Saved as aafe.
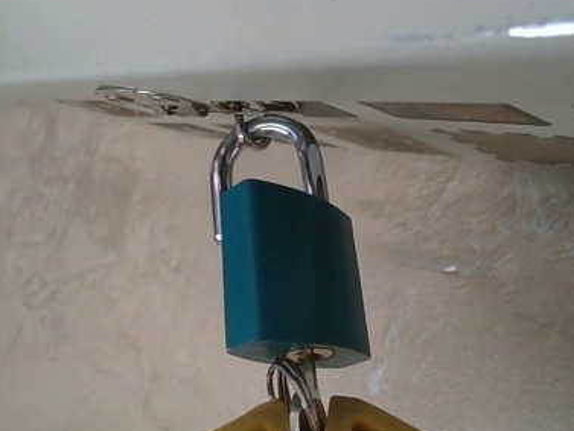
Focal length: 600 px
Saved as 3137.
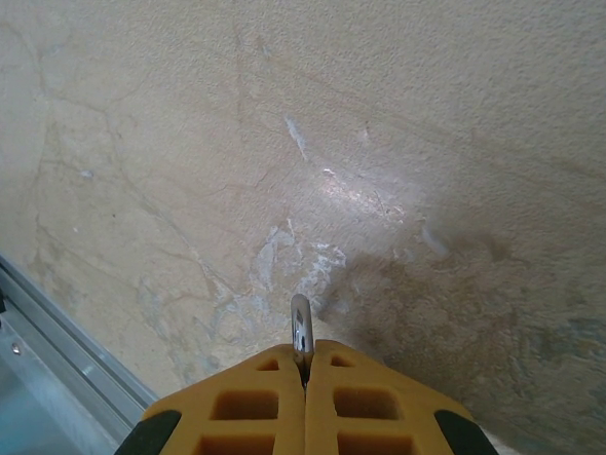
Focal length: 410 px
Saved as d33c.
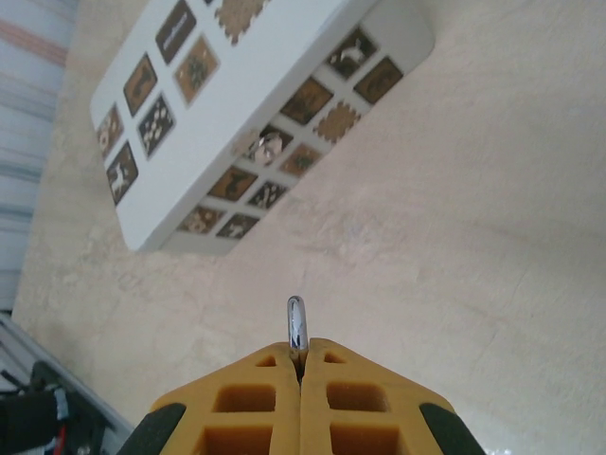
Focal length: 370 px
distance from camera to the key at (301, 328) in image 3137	8.9 centimetres
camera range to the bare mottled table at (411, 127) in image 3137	7.7 centimetres
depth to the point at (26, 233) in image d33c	67.9 centimetres
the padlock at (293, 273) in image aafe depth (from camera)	8.3 centimetres
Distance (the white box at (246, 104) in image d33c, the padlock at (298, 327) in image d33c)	15.6 centimetres
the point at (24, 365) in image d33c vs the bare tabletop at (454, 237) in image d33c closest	The bare tabletop at (454, 237) in image d33c
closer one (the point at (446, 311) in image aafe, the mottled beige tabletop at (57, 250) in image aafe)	The point at (446, 311) in image aafe
